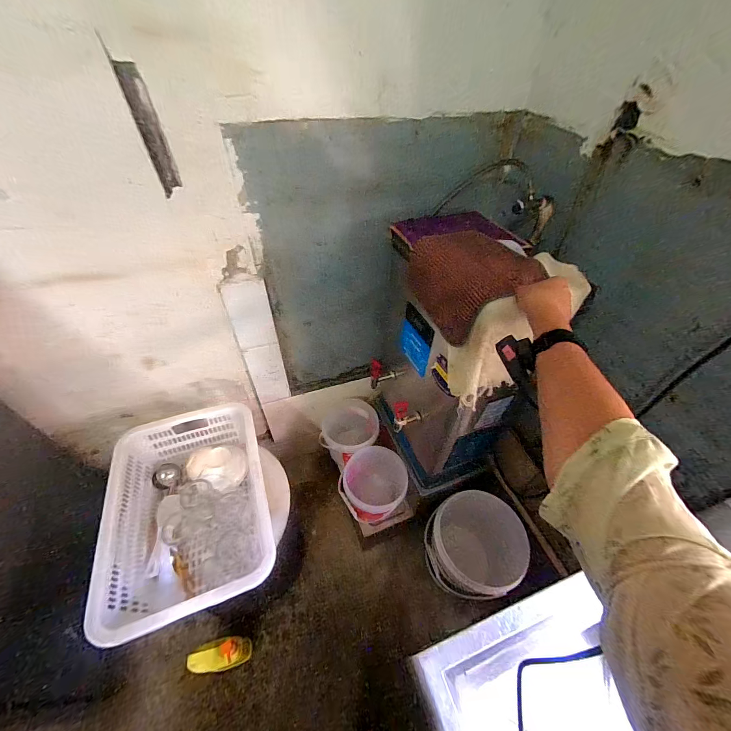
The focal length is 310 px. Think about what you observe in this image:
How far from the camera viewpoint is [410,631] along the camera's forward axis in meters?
1.243

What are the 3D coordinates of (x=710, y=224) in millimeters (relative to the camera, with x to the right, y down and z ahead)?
(667, -272, 602)

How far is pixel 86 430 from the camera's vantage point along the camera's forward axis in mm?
1104

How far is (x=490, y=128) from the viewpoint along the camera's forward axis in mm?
878

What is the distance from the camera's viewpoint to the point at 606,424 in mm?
291

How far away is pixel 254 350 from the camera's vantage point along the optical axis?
1.090 meters

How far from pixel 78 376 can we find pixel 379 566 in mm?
1327

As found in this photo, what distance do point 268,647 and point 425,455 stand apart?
94.8 centimetres

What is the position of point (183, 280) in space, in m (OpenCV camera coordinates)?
(-0.508, -0.238, 0.870)

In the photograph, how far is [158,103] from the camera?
60.7 centimetres

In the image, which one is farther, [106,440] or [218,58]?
[106,440]

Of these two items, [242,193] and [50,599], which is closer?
[242,193]

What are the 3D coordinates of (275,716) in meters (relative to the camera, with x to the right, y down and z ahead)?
(-0.308, 1.208, 1.071)

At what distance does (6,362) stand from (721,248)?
1.724 meters

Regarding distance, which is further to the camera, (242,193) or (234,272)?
(234,272)

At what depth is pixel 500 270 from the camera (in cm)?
63.2

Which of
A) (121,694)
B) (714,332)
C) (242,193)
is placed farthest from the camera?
(121,694)

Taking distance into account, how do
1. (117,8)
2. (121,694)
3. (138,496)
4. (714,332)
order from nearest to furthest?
(117,8) < (714,332) < (138,496) < (121,694)

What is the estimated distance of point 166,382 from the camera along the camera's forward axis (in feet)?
3.595

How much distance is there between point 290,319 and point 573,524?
0.954m

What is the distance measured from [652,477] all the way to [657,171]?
0.720 metres

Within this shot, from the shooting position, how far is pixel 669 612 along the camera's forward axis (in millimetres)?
173

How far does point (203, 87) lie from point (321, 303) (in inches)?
23.44
